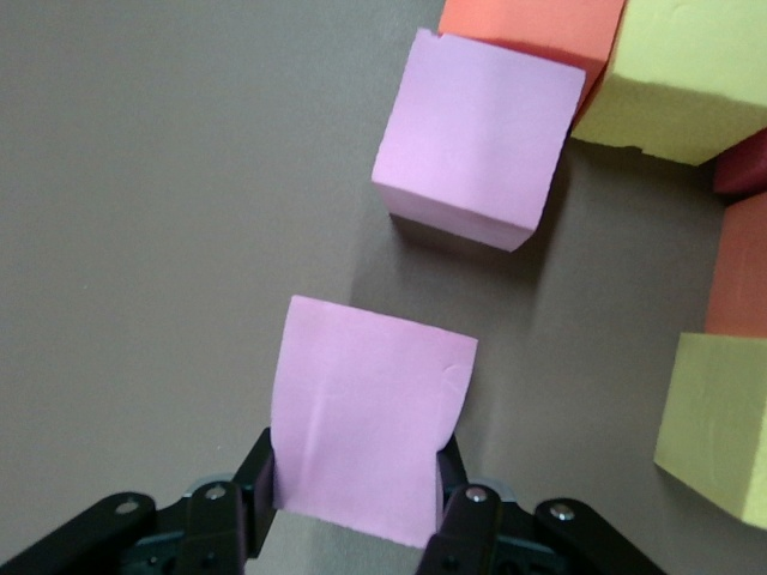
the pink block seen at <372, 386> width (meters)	0.055
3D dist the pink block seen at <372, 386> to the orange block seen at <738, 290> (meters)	0.154
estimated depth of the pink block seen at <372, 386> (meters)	0.142
